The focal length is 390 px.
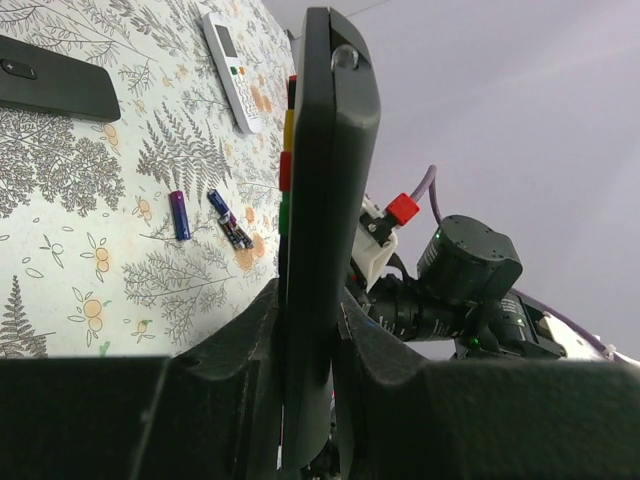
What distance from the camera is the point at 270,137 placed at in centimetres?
60.0

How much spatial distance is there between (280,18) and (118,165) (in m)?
0.67

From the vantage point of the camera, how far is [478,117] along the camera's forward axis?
759mm

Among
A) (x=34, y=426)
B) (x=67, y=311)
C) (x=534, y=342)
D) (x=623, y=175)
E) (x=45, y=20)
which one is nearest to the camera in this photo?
(x=34, y=426)

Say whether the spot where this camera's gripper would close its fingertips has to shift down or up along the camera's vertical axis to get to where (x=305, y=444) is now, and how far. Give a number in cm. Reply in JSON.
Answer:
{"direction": "down", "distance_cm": 3.6}

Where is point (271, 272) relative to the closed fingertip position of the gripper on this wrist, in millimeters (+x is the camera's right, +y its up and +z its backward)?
(-50, -19, -351)

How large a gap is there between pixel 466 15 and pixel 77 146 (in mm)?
797

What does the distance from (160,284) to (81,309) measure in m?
0.07

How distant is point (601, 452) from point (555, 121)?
0.84m

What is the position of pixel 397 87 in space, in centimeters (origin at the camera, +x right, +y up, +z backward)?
(17.7, 32.5, -81.2)

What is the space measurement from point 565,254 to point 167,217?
69.3 cm

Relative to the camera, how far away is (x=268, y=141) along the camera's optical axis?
0.59 meters

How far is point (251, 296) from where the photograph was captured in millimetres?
437

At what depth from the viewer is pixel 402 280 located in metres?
0.36

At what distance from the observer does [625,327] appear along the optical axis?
673 millimetres

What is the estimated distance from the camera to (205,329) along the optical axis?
13.55 inches

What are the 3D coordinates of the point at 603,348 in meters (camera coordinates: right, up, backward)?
(0.285, -0.102, -0.379)

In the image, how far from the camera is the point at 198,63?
435 millimetres

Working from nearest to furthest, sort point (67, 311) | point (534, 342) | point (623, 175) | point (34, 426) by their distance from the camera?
point (34, 426) < point (67, 311) < point (534, 342) < point (623, 175)

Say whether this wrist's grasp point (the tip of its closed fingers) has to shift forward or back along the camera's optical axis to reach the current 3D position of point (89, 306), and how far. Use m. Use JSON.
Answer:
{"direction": "forward", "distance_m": 0.089}

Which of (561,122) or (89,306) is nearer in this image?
(89,306)

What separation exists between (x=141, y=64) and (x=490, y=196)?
64.2 centimetres

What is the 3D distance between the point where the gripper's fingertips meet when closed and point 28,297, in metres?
0.16

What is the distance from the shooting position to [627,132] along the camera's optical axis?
680mm

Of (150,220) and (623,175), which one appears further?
(623,175)

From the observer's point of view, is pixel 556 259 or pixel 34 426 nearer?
pixel 34 426

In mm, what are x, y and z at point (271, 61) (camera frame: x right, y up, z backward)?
(-72, 321, -688)
